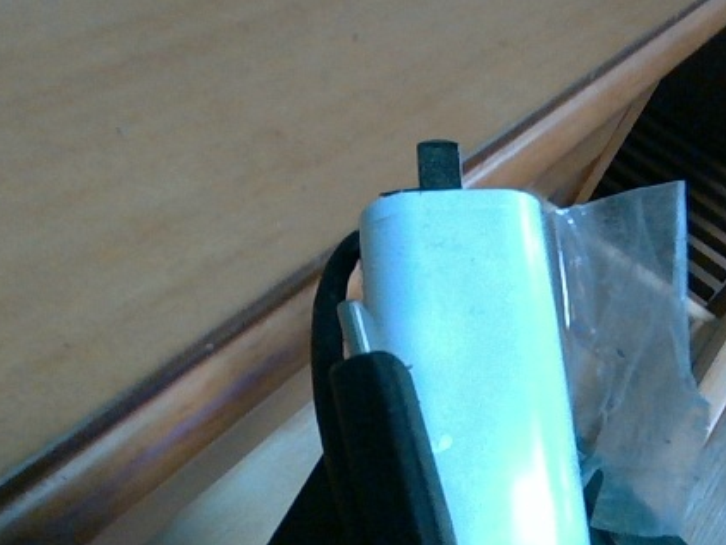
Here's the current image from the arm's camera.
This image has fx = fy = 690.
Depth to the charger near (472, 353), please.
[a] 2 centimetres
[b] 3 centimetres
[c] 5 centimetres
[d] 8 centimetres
d
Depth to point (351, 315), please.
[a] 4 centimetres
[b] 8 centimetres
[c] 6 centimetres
b
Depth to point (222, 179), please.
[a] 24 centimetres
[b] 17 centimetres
b
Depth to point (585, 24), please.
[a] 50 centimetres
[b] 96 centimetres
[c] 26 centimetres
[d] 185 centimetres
c
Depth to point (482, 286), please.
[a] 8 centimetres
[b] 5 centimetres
a
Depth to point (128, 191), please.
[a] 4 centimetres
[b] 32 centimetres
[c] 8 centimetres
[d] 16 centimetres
d
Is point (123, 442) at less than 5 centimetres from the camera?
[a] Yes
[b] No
b
